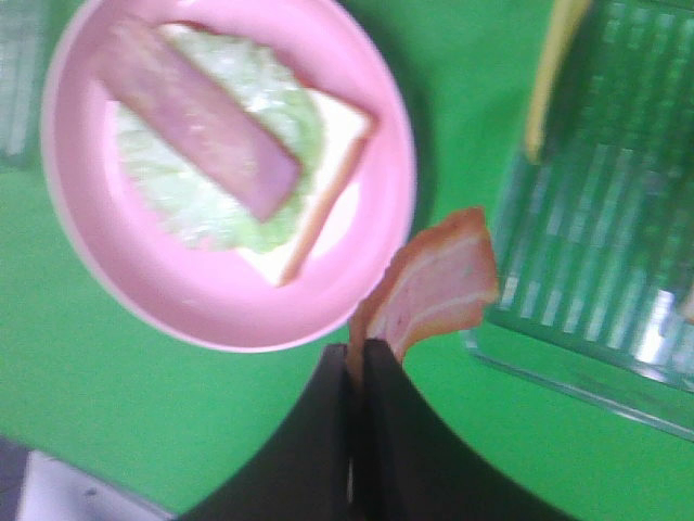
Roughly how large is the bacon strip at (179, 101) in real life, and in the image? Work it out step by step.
Real size ≈ 12.8 cm
Edges: (106, 38), (287, 195)
Size in the image = √((287 − 106)² + (195 − 38)²) = 240 px
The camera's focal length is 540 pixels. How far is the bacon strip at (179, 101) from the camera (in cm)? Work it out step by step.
Depth = focal length × real size ÷ size in the image = 540 × 12.8 ÷ 240 = 28.8 cm
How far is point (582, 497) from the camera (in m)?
0.291
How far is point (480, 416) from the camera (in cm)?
29.9
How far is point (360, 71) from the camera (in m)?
0.274
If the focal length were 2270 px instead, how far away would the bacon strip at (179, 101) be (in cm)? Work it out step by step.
Depth = focal length × real size ÷ size in the image = 2270 × 12.8 ÷ 240 = 121.1 cm
